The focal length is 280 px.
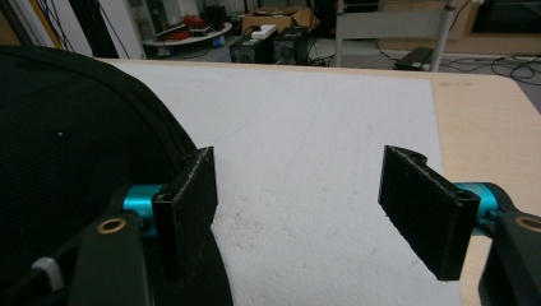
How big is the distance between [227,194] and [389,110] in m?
0.22

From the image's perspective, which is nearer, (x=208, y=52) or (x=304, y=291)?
(x=304, y=291)

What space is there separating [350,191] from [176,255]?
18.4 centimetres

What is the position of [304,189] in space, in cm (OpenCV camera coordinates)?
(2.9, 3.2, 23.9)

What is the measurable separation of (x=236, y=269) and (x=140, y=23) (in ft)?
9.38

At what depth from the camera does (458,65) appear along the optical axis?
2194mm

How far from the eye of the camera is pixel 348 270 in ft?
0.58

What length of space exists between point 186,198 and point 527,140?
36.2 centimetres

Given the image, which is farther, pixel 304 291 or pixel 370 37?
pixel 370 37

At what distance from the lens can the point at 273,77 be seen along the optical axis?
45.2 cm

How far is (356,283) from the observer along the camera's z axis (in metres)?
0.17

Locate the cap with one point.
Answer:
[70,166]

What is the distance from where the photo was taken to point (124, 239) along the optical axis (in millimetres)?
61

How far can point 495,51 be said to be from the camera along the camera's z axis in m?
2.25

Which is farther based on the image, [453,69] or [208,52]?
[208,52]

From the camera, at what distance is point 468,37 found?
2.28m

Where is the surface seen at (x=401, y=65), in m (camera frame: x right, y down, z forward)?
(0.904, -0.601, 1.903)

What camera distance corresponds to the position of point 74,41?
4.077ft
